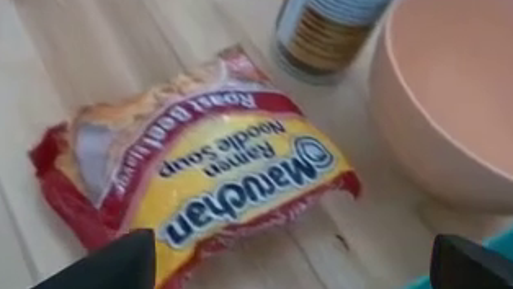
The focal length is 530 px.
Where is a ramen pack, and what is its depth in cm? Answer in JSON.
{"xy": [198, 162], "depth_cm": 22.4}
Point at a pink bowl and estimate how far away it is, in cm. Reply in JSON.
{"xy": [502, 110], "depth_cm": 34.3}
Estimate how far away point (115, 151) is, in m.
0.23
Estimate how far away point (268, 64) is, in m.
0.35
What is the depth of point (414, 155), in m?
0.27
